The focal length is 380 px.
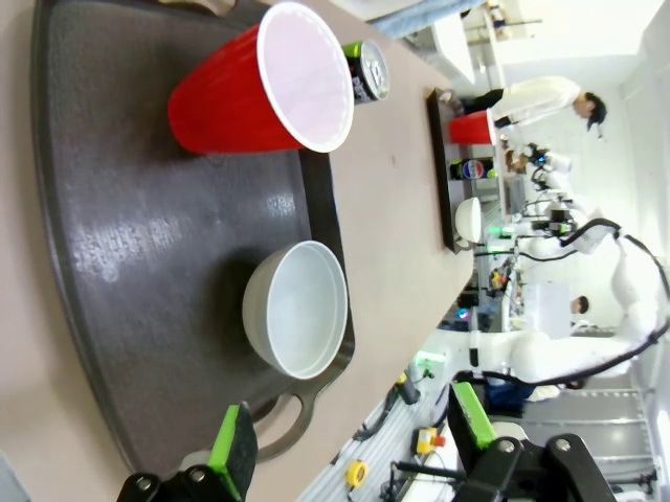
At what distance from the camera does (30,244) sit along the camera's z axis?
164mm

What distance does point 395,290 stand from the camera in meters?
0.601

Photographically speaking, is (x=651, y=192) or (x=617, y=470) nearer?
(x=617, y=470)

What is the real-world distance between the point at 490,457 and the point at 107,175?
0.243 metres

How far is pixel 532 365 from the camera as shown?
2.959ft

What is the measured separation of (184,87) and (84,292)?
15.0cm

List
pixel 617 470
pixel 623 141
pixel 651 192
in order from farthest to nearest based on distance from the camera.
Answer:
pixel 623 141
pixel 651 192
pixel 617 470

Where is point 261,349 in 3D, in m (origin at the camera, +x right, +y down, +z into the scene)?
(-0.055, 0.070, 0.275)

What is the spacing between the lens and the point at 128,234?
0.219 metres

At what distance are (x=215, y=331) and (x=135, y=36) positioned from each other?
0.231 metres

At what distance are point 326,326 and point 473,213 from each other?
2.195 ft

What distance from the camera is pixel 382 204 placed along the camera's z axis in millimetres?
563

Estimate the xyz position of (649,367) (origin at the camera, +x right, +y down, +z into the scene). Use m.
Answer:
(3.382, 1.191, 2.934)

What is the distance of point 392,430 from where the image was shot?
0.954 meters

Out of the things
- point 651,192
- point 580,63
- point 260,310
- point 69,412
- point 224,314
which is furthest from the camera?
point 651,192

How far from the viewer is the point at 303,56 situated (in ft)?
0.767

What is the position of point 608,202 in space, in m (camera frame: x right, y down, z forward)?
(3.289, -0.654, 3.693)

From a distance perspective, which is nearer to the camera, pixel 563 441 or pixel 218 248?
pixel 563 441

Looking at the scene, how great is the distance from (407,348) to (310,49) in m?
0.538

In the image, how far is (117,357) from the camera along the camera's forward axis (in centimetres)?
20.9

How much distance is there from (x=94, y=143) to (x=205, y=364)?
7.03 inches

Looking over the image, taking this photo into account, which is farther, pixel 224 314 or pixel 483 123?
pixel 483 123

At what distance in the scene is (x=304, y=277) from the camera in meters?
0.349
